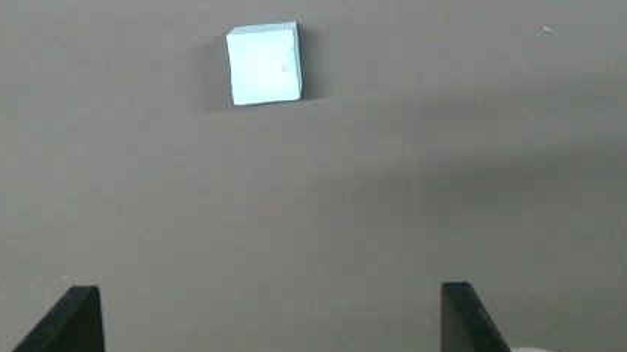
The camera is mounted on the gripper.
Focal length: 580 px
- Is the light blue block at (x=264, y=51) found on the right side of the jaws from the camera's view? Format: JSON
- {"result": false}
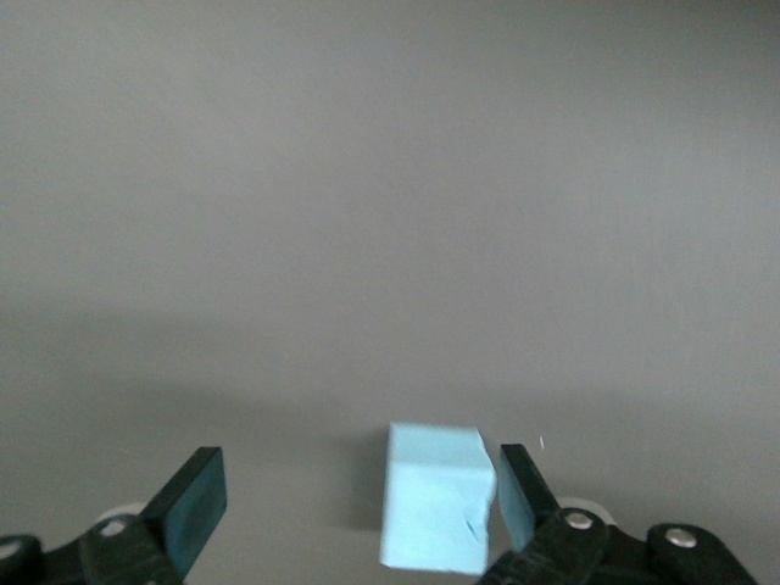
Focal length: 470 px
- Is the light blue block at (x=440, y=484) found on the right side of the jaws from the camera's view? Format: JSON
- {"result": true}
